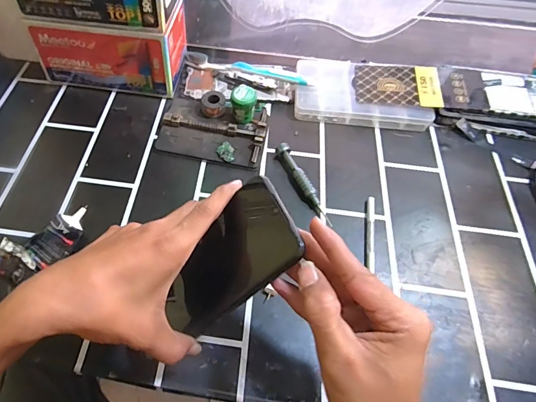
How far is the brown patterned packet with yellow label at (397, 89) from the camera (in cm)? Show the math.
Edge pixels: (351, 83), (441, 88)
Real span across the line of sight ≈ 11.7 cm
Span in the image = √((441 − 351)² + (88 − 83)²) = 90 px
Focal length ≈ 390 px
Depth = focal length × real span ÷ span in the image = 390 × 11.7 ÷ 90 = 50.7 cm
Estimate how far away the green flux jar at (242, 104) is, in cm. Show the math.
Edge pixels: (243, 84), (243, 125)
Real span across the line of sight ≈ 5.1 cm
Span in the image = 125 − 84 = 41 px
Depth = focal length × real span ÷ span in the image = 390 × 5.1 ÷ 41 = 48.5 cm
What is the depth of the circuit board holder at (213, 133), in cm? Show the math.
Edge pixels: (162, 119), (266, 139)
Real span across the line of sight ≈ 13.2 cm
Span in the image = √((266 − 162)² + (139 − 119)²) = 106 px
Depth = focal length × real span ÷ span in the image = 390 × 13.2 ÷ 106 = 48.6 cm
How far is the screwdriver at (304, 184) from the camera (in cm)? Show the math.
Edge pixels: (278, 145), (326, 224)
Real span across the line of sight ≈ 10.4 cm
Span in the image = √((326 − 278)² + (224 − 145)²) = 92 px
Depth = focal length × real span ÷ span in the image = 390 × 10.4 ÷ 92 = 44.1 cm
